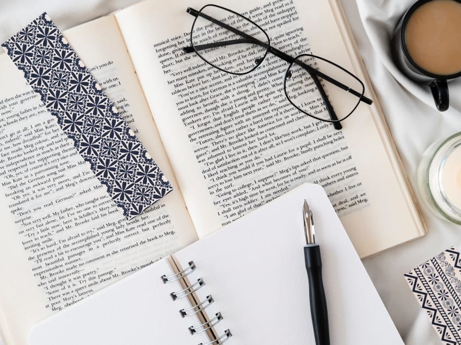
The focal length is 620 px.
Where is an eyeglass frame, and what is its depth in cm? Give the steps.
Pixel: (280, 56)
Endpoints: (187, 12), (372, 103)
Span in the image = sqrt((372 - 187)^2 + (103 - 12)^2) = 206 px
Real span ≈ 14.8 cm
Depth = focal length * real span / span in the image = 620 * 14.8 / 206 = 44.5 cm
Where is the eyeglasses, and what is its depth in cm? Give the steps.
Pixel: (250, 52)
Endpoints: (188, 12), (371, 103)
Span in the image = sqrt((371 - 188)^2 + (103 - 12)^2) = 204 px
Real span ≈ 14.8 cm
Depth = focal length * real span / span in the image = 620 * 14.8 / 204 = 45.0 cm
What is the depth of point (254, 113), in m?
0.45
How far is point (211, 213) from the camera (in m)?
0.45
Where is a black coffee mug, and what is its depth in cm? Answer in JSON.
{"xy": [420, 71], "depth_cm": 42.3}
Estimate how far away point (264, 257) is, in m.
0.43
